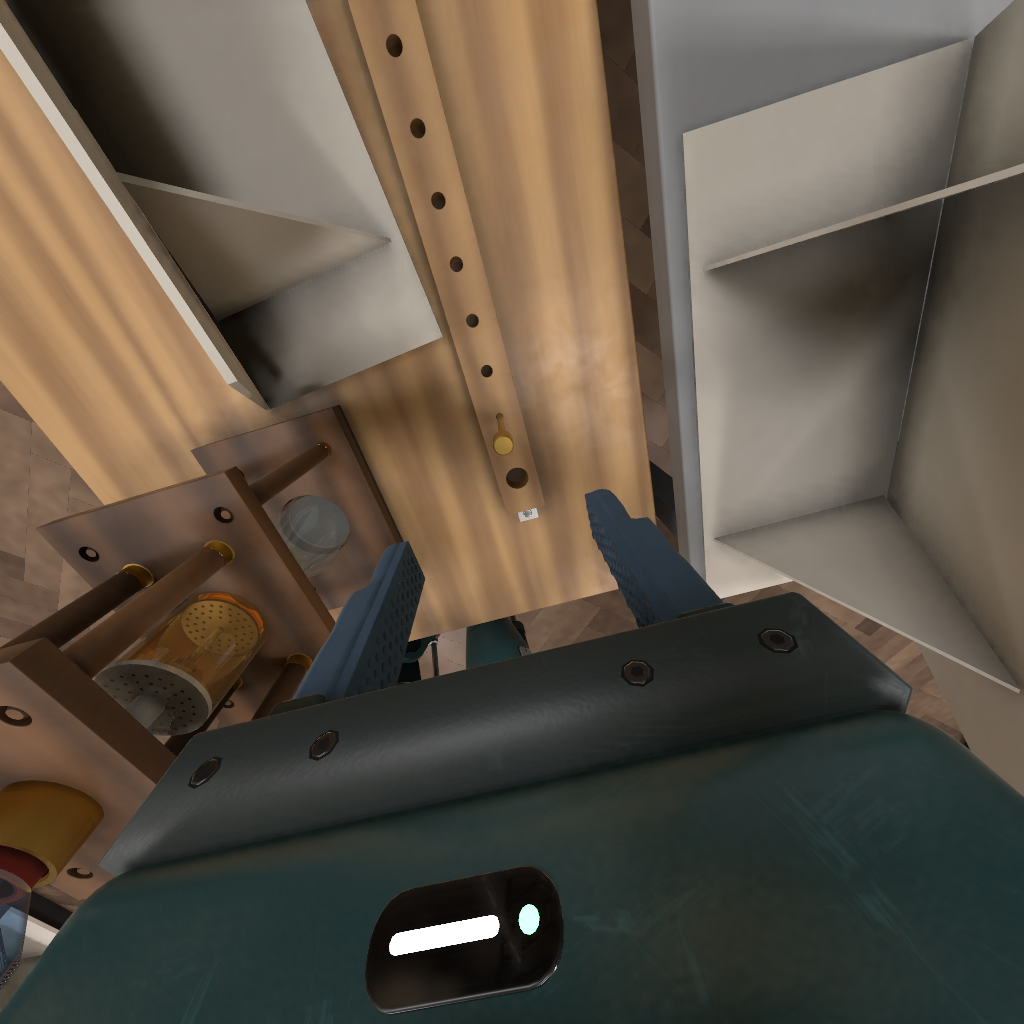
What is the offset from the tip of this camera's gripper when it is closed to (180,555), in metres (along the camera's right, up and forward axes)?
(-0.214, -0.018, 0.091)

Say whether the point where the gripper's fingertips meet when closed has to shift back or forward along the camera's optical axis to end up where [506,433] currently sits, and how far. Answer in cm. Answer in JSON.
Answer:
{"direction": "forward", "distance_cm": 13.1}

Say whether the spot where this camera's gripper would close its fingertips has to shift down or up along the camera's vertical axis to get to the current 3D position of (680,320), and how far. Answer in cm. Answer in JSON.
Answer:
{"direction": "up", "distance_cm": 16.9}

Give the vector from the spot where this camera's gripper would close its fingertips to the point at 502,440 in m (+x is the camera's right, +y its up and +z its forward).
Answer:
(-0.003, 0.064, 0.126)

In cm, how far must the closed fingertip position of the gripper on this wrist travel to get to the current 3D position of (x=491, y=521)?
29.1

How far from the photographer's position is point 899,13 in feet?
0.775

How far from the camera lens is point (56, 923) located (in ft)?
7.016

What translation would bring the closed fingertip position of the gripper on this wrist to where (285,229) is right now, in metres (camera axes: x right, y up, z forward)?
(-0.134, 0.183, 0.074)

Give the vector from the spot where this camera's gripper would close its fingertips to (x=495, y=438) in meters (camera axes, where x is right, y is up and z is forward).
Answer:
(-0.008, 0.066, 0.126)

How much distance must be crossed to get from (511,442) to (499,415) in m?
0.093

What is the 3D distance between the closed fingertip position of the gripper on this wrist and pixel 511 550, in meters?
0.311

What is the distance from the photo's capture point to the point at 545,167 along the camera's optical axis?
1.003ft

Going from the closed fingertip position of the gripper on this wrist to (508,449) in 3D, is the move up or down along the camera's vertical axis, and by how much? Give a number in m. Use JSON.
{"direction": "up", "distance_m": 0.058}

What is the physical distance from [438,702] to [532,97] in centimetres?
42.1

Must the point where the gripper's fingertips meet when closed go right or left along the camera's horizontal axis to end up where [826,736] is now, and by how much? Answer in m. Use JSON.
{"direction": "right", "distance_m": 0.040}

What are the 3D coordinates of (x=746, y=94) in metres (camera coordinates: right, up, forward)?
(0.158, 0.281, 0.249)

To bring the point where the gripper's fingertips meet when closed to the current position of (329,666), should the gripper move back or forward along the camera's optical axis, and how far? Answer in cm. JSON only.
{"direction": "back", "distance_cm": 5.9}

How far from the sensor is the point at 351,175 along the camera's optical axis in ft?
0.982

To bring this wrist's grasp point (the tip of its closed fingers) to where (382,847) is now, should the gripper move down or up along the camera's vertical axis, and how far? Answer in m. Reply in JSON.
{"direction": "down", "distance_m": 0.029}
